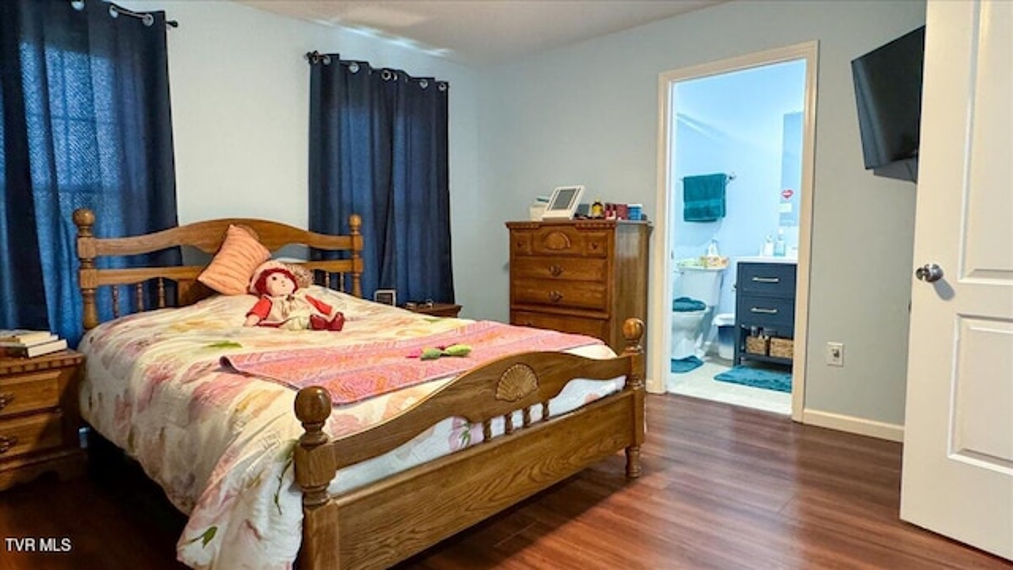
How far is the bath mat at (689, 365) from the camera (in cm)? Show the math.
Endpoints: (670, 367), (703, 362)
True size ≈ 27.5 cm
Size in the image = √((703 − 670)² + (367 − 362)²) = 33 px
Focal length ≈ 580 px
Distance from the camera = focal length × true size / size in the image = 580 × 27.5 / 33 = 483.3 cm
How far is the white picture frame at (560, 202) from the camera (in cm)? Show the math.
Endpoints: (541, 219), (583, 185)
True size ≈ 36.3 cm
Size in the image = √((583 − 541)² + (219 − 185)²) = 54 px
Distance from the camera = focal length × true size / size in the image = 580 × 36.3 / 54 = 389.9 cm
